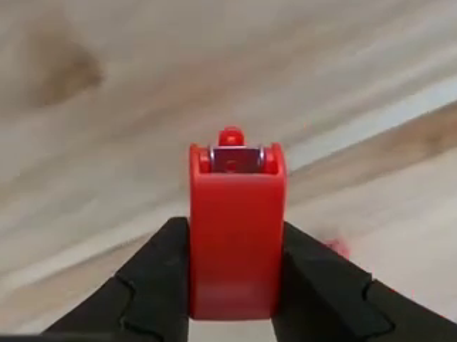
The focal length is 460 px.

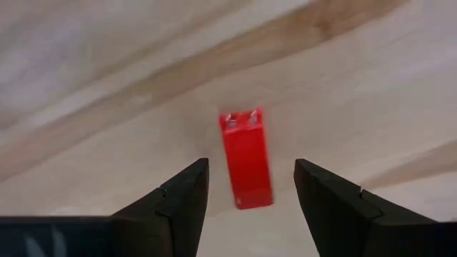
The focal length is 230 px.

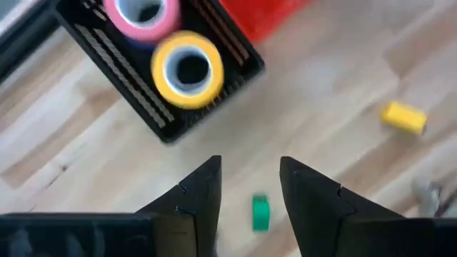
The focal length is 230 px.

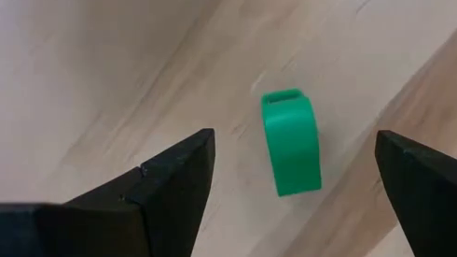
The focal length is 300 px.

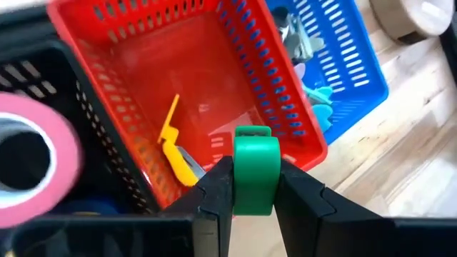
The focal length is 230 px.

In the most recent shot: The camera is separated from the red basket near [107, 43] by 16.1 centimetres.
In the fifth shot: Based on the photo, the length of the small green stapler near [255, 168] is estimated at 3.9 centimetres.
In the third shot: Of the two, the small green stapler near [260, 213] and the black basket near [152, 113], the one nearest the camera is the black basket.
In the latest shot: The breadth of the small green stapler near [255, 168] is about 1.8 centimetres.
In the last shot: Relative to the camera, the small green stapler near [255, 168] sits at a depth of 8.7 centimetres.
